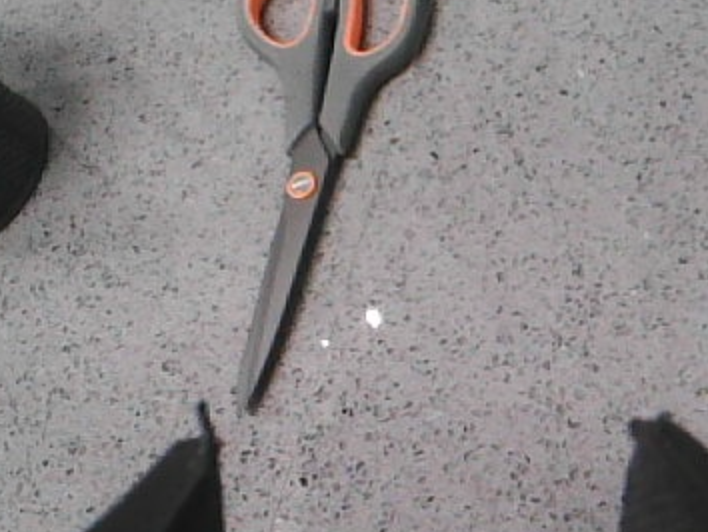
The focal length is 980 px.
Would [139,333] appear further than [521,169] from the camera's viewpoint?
Yes

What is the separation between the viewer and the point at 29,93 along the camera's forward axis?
1.394 feet

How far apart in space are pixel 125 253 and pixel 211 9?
114mm

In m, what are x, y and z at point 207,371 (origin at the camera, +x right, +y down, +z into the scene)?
(-0.049, 0.035, 0.333)

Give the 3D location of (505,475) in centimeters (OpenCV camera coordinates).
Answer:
(4.4, 6.0, 28.2)

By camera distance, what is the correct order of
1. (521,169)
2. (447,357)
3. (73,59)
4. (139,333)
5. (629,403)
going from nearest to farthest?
(629,403), (447,357), (521,169), (139,333), (73,59)

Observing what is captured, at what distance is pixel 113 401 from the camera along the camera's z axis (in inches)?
13.42

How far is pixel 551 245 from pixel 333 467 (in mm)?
97

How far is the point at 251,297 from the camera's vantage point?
1.116 ft

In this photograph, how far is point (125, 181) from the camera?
0.384 m

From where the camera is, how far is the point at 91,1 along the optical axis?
1.441 ft

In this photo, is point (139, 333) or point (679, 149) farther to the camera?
point (139, 333)

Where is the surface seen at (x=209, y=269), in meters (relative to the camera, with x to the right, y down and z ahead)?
(-0.051, 0.001, 0.352)

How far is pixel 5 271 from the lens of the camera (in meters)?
0.384

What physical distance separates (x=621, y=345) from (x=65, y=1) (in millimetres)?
297

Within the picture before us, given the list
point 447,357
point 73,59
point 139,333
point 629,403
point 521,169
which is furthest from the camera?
point 73,59

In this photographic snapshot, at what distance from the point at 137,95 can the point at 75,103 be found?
0.029 metres

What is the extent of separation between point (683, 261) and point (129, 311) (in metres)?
0.191

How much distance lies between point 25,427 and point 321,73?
0.161m

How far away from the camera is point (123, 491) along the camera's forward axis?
1.064 ft

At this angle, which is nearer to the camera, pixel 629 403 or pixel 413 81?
pixel 629 403

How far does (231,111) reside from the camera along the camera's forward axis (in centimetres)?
38.2

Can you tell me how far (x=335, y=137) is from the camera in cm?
34.6
